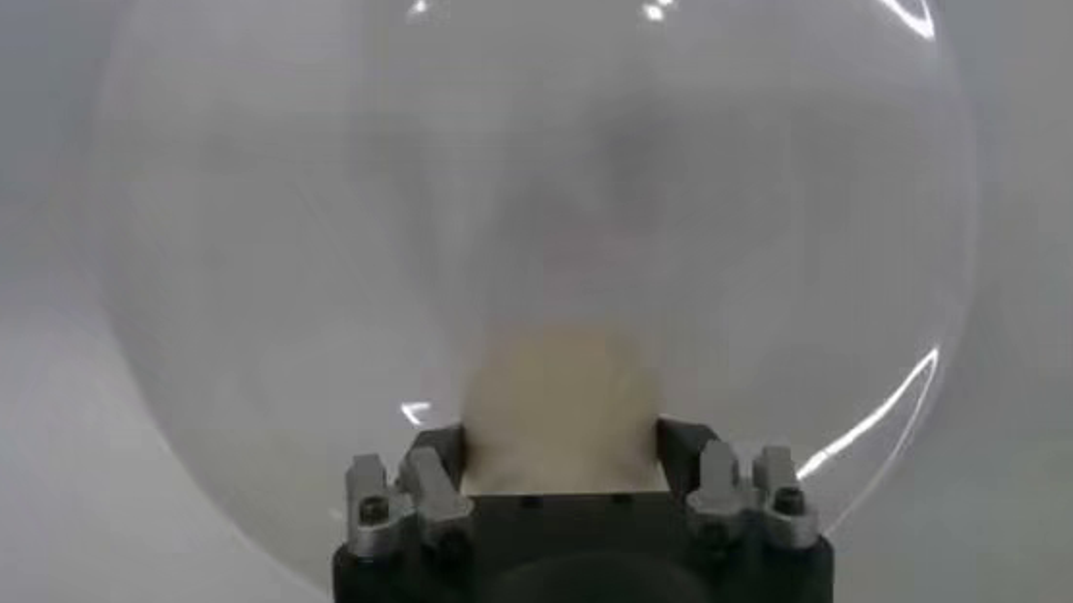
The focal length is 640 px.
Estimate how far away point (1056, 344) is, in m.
0.27
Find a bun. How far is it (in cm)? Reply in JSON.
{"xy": [559, 408], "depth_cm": 22.8}
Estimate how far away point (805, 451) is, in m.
0.26
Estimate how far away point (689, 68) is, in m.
0.26
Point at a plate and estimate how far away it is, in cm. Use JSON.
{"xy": [892, 12], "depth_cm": 25.4}
